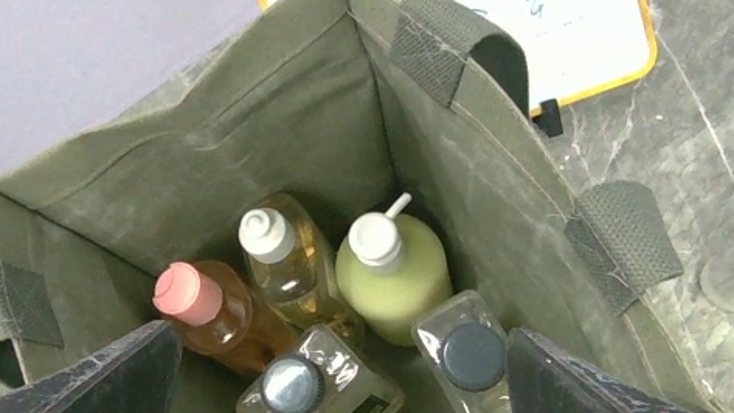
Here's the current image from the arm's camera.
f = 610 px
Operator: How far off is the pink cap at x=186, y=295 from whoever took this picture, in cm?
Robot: around 34.6 cm
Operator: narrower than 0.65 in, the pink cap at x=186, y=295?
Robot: no
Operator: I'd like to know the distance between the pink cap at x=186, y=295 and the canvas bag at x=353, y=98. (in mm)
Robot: around 148 mm
